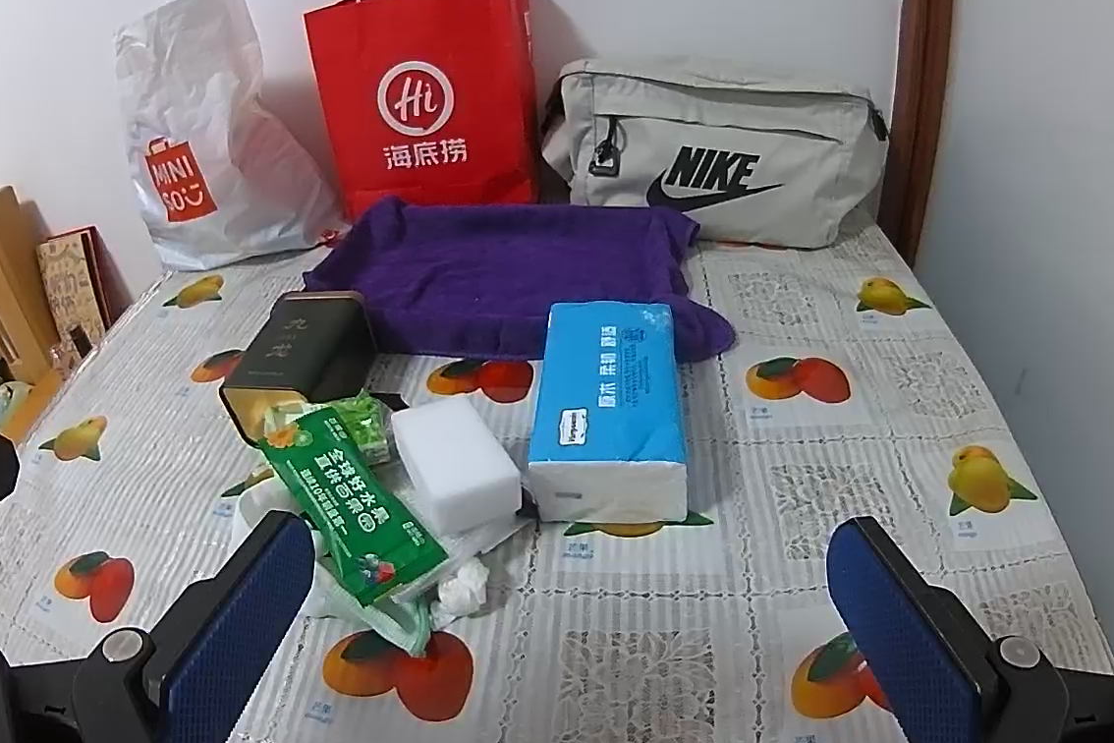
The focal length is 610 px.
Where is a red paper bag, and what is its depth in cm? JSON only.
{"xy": [424, 72], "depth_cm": 57.5}
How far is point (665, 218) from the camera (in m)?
0.590
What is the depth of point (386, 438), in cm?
35.9
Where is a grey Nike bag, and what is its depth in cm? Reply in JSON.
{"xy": [763, 156], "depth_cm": 57.2}
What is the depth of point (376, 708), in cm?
25.8
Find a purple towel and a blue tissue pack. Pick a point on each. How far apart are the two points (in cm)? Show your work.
Purple towel: pixel (447, 281), depth ~ 57.6 cm
Blue tissue pack: pixel (605, 458), depth ~ 32.1 cm
Difference in the image plane ~ 18.5 cm
Depth difference = 57.6 - 32.1 = 25.5 cm
Straight-line distance = sqrt(difference in the image plane**2 + depth difference**2) = sqrt(18.5**2 + 25.5**2) = 31.5 cm
